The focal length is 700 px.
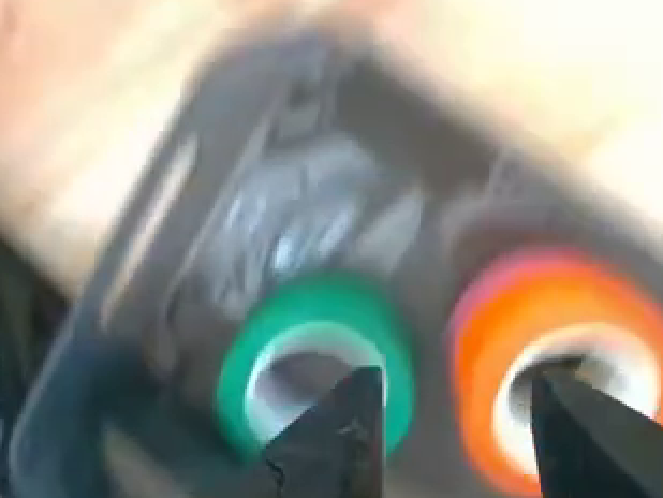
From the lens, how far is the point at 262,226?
23.5 cm

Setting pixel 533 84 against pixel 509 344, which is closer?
pixel 509 344

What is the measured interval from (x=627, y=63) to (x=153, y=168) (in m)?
0.155

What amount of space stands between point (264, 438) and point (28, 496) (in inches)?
2.77

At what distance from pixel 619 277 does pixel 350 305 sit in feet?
0.309

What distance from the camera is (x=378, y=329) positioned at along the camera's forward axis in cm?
22.0

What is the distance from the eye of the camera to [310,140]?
226 millimetres

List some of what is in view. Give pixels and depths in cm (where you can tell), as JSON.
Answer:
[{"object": "grey tray", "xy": [129, 385]}, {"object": "green roll", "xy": [312, 355], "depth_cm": 22.4}, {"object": "orange roll", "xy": [571, 346], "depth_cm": 19.2}]

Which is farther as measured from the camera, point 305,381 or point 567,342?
point 305,381

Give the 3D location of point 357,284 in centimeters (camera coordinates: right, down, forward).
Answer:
(0.9, 1.2, 23.8)

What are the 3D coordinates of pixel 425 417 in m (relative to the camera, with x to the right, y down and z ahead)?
(0.036, 0.063, 0.255)

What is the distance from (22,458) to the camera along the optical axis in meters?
0.190

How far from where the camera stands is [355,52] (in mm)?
217

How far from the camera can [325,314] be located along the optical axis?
0.216m

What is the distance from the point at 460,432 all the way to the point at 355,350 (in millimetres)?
68

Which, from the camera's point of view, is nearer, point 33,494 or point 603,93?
point 33,494

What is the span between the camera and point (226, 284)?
24.2 cm

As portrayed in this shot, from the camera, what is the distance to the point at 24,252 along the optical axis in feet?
0.811
